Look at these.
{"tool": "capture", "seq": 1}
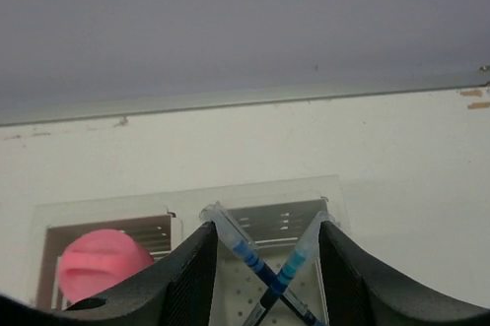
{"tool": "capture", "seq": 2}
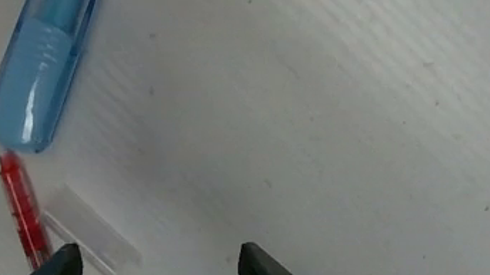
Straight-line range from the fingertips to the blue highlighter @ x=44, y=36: 9.0 centimeters.
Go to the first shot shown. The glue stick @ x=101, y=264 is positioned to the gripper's left.
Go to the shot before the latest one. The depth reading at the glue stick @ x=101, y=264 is 18.9 centimeters.
